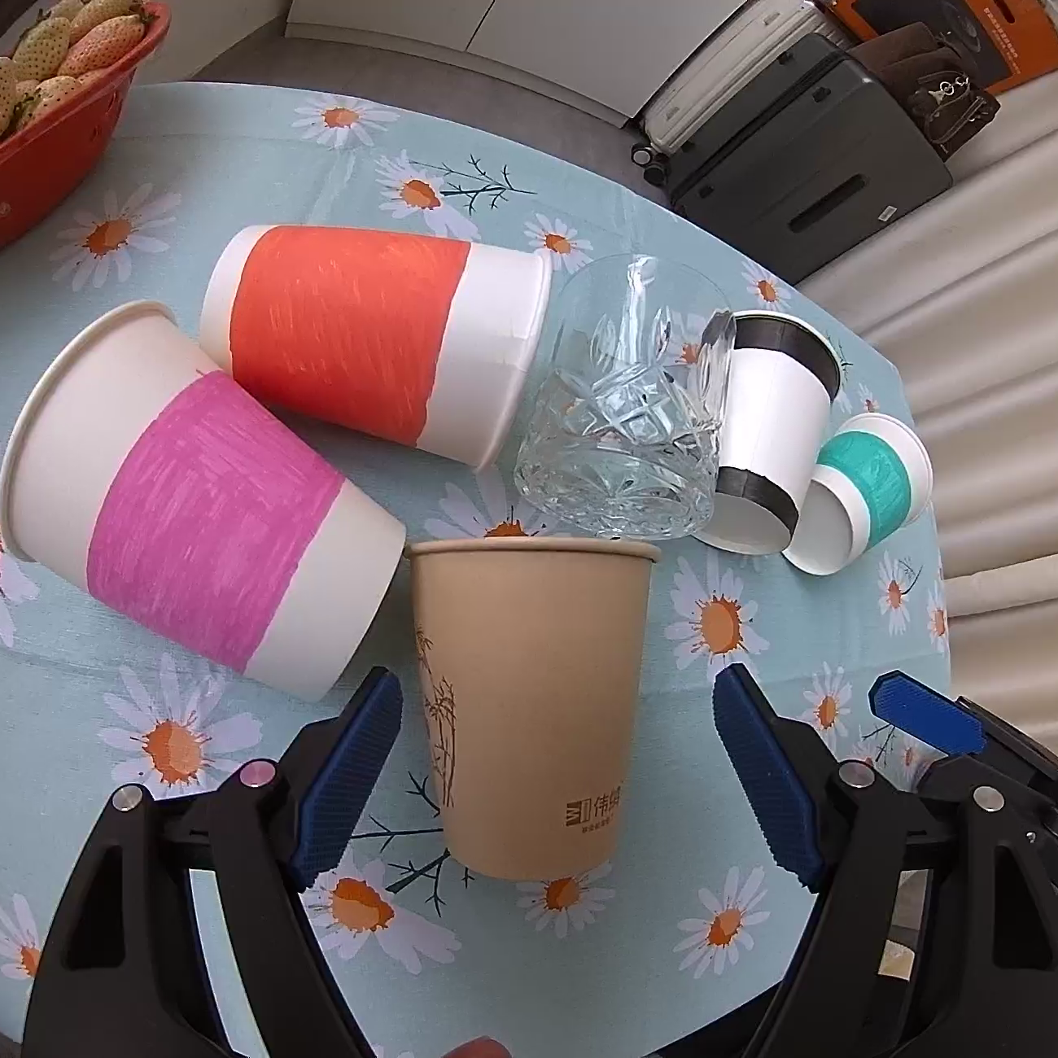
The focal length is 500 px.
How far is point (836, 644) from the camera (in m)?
0.267
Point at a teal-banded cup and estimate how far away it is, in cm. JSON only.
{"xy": [874, 479], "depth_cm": 21.7}
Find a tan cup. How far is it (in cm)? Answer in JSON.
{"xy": [530, 630], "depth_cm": 10.7}
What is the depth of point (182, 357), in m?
0.082
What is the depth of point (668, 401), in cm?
14.4
